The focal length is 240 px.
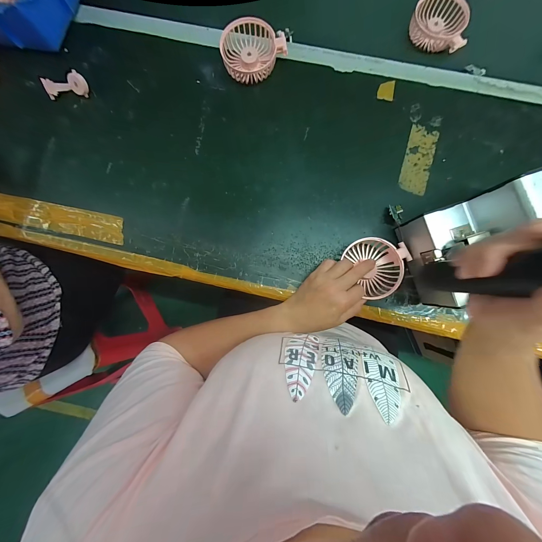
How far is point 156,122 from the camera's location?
1.300 ft

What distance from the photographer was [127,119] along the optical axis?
0.40 metres

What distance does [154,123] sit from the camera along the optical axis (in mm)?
396

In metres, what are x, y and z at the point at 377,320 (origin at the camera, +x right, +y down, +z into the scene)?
(0.167, 0.078, 0.370)

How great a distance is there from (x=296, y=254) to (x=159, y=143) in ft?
0.96

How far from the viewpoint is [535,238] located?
6.60 inches

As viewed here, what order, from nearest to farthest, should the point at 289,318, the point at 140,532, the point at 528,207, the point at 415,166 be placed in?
1. the point at 140,532
2. the point at 528,207
3. the point at 289,318
4. the point at 415,166

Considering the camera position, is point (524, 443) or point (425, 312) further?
point (425, 312)

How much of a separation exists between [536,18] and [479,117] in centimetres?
25.2

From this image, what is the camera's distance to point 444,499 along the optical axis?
173mm

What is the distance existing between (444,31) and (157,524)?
2.398ft

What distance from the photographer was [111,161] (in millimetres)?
397

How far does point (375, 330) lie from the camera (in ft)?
1.69

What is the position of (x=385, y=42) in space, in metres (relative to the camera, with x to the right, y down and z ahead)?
(0.259, -0.519, 0.535)

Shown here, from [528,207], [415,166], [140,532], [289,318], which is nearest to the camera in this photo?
[140,532]

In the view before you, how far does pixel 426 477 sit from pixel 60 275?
0.68 meters

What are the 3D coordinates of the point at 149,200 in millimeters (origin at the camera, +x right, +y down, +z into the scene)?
(-199, -115, 386)

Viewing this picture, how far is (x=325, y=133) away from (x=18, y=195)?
1.726 feet

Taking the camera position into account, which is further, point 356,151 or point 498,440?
point 356,151

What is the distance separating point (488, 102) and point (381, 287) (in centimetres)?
35.3

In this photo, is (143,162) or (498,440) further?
(143,162)

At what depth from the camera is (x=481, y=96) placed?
1.266 feet

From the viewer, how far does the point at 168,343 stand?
0.34 m
